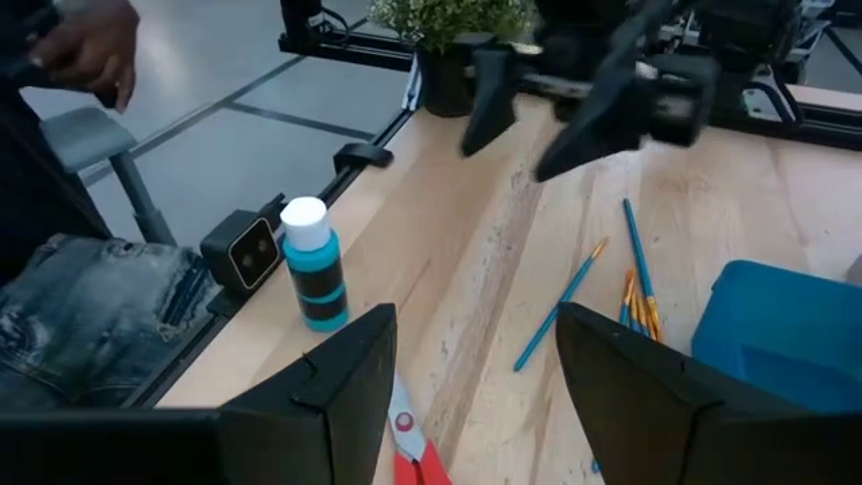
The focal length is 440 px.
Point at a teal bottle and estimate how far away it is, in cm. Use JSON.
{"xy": [313, 251], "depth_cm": 26.6}
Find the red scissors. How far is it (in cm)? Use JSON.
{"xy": [418, 450], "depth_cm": 25.1}
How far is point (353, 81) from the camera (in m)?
2.55
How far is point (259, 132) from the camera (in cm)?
212.5
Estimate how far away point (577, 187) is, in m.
0.45
